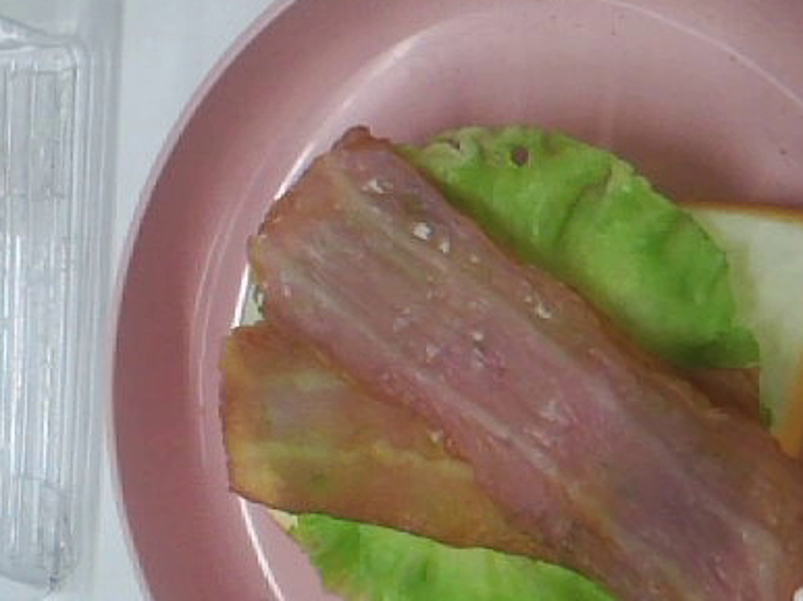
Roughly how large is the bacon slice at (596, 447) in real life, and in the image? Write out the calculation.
Physical size ≈ 13.2 cm
Edge pixels: (275, 204), (791, 594)
Size in pixels = √((791 - 275)² + (594 - 204)²) = 647 px
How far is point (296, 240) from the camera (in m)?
0.229
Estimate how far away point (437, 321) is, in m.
0.213
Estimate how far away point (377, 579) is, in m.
0.237
